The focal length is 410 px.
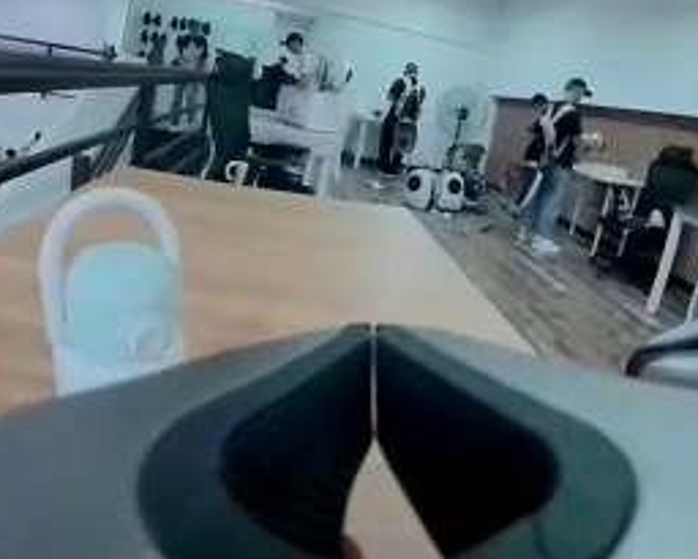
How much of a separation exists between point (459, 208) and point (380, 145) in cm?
142.8

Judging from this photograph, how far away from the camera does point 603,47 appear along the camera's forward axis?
10.504 ft

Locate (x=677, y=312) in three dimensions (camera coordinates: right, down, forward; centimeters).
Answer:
(229.6, 40.3, 256.1)

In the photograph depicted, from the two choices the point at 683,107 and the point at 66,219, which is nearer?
the point at 66,219

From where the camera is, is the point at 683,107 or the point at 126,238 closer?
the point at 126,238

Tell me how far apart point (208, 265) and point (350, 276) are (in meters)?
0.23

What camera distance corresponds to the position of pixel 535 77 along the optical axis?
418.6cm

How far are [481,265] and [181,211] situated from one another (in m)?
2.50

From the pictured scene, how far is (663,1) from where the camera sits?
8.025ft

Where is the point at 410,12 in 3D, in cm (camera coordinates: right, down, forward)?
(76.0, -327.5, 430.5)

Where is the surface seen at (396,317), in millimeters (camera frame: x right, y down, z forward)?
(67, 56, 611)

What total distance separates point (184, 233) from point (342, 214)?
0.41 m

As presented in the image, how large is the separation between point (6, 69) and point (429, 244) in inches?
36.54

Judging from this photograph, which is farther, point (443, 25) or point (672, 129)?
point (443, 25)

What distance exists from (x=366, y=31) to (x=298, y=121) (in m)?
2.91

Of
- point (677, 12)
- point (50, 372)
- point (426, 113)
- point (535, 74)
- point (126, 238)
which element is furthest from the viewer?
point (426, 113)

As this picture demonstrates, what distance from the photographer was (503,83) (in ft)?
15.55

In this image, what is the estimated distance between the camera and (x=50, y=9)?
3531mm

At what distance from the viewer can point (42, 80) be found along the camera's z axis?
27.19 inches

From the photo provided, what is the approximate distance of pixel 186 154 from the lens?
93.09 inches

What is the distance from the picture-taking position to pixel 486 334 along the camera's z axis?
600 mm

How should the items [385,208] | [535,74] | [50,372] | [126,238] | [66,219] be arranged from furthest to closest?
[535,74], [385,208], [126,238], [50,372], [66,219]

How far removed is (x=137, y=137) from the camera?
1.43 m
